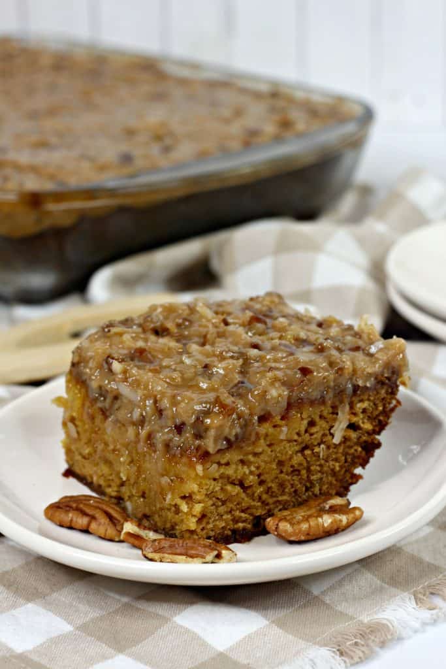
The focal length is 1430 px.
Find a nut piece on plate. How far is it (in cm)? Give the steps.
Location: (314, 519)
Endpoints: (267, 529), (362, 509)
Span in the image = √((362 − 267)² + (529 − 509)²) = 97 px
Real span ≈ 2.9 cm
Depth = focal length × real span / span in the image = 1430 × 2.9 / 97 = 42.8 cm
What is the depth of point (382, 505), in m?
0.442
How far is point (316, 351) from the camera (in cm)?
44.5
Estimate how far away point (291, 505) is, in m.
0.449
